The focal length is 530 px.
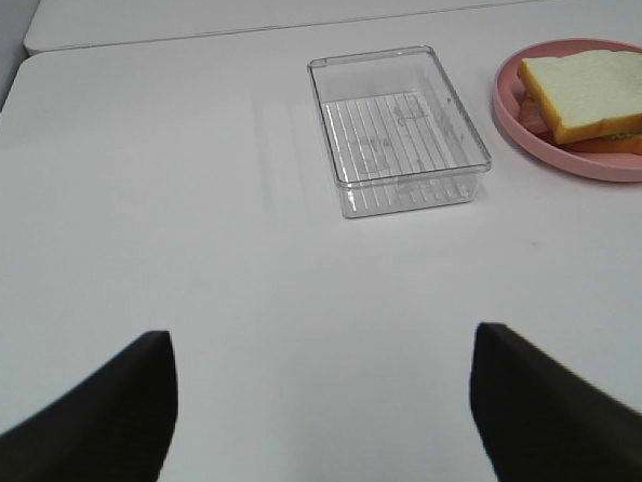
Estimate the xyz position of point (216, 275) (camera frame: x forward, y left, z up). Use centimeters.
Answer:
(44.3, 8.6, -2.8)

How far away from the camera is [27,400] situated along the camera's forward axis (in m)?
0.379

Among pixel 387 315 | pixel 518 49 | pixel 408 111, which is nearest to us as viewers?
pixel 387 315

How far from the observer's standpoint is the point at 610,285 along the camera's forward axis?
42.5 cm

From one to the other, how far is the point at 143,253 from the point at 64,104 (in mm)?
252

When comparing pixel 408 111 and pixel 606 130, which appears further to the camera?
pixel 408 111

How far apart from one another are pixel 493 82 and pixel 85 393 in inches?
23.50

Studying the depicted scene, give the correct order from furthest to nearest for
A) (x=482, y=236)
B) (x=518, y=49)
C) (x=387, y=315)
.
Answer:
(x=518, y=49) → (x=482, y=236) → (x=387, y=315)

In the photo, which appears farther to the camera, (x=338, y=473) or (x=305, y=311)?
(x=305, y=311)

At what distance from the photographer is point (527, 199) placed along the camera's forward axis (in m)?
0.486

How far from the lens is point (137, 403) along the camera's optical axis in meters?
0.098

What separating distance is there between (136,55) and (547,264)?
0.526 m

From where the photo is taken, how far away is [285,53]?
2.134 feet

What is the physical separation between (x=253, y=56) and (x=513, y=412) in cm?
61.6

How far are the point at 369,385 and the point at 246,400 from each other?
3.37 inches

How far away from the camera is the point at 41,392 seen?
382 millimetres

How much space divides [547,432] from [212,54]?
64.6 cm

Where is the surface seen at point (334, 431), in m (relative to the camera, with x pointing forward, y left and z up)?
(0.359, -0.009, -0.126)

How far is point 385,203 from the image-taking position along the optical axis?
18.51 inches

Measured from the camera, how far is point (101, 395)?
89mm

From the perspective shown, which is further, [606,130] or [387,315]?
[606,130]

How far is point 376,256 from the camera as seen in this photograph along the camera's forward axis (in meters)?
0.450

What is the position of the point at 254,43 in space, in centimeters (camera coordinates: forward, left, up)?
(66.7, 8.4, 24.9)
